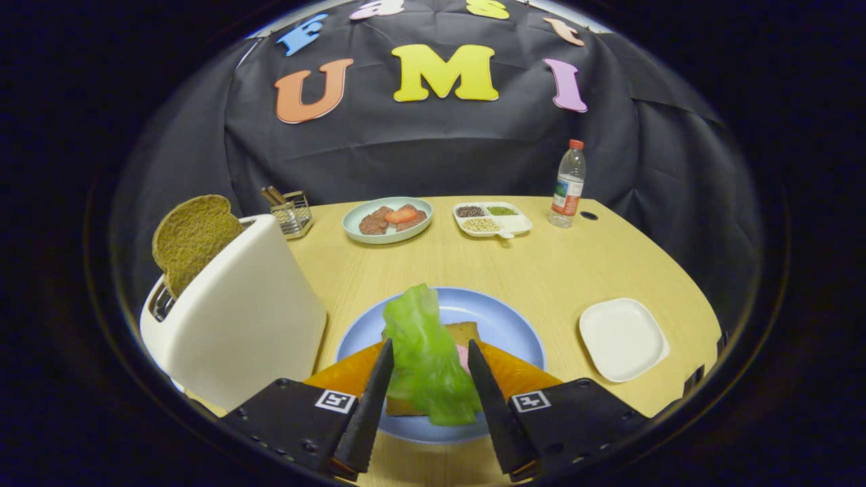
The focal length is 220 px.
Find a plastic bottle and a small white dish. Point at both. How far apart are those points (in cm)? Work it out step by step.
Plastic bottle: at (572, 166), depth ≈ 37.9 cm
Small white dish: at (395, 201), depth ≈ 55.5 cm
Offset in the image plane ≈ 41.2 cm
Depth offset = 55.5 - 37.9 = 17.6 cm
Distance = √(offset in the image plane² + depth offset²) = √(41.2² + 17.6²) = 44.8 cm
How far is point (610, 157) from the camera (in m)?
0.635
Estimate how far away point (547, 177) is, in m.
0.745
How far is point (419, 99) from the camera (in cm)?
56.7
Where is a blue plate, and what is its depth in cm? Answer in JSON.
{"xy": [506, 332], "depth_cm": 21.6}
